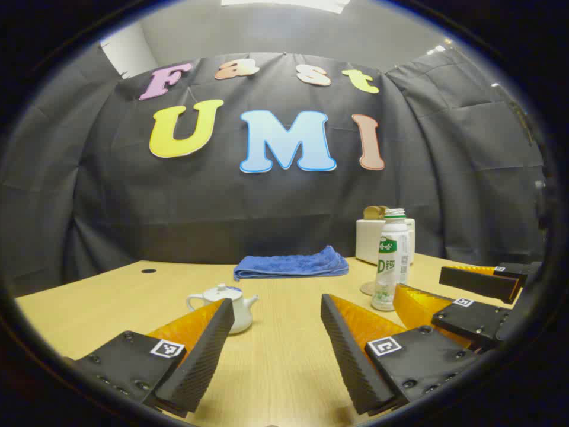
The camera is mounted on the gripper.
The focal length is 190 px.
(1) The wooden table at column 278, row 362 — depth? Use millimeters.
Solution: 163
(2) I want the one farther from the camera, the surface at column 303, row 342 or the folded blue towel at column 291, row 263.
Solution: folded blue towel at column 291, row 263
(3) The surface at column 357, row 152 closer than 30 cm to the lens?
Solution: no
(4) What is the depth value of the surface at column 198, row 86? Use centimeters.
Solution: 62.5
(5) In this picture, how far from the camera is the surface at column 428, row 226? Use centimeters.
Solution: 56.4
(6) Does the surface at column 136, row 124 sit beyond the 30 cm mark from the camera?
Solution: yes
